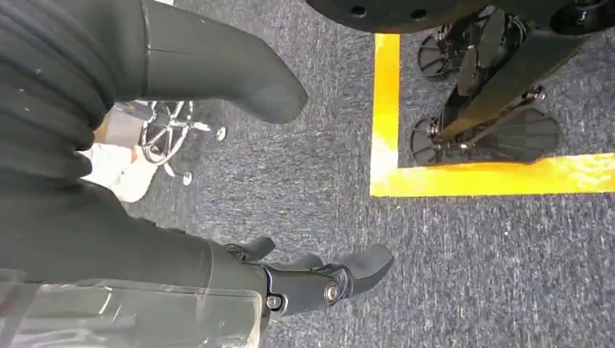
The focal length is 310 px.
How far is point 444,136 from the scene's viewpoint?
1.713 feet

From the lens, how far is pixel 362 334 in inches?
24.34

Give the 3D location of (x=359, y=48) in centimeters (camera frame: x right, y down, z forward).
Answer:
(12.4, -30.7, 75.6)

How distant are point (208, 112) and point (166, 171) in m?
0.253

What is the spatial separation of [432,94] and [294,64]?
0.387 metres

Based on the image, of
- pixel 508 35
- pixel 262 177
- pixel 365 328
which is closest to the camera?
pixel 508 35

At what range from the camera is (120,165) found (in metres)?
1.097

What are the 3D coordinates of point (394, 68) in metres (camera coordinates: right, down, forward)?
(0.191, -0.239, 0.695)

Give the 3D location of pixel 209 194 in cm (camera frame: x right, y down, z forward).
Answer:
(-29.2, 5.5, 92.9)

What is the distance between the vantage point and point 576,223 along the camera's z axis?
471 millimetres

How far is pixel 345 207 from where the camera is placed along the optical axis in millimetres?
694

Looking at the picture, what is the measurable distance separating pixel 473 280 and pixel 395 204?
0.190 meters

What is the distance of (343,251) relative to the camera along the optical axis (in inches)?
26.66

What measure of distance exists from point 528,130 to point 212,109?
829mm

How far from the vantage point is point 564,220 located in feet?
1.574

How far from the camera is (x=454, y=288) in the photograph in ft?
1.791

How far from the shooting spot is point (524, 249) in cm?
50.1

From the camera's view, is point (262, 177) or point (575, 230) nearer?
point (575, 230)

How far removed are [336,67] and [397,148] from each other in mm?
272

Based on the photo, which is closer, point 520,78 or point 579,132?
point 520,78

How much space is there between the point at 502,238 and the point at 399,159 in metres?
0.233

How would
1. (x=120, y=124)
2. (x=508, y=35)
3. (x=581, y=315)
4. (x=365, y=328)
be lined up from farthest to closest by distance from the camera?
(x=120, y=124)
(x=365, y=328)
(x=581, y=315)
(x=508, y=35)
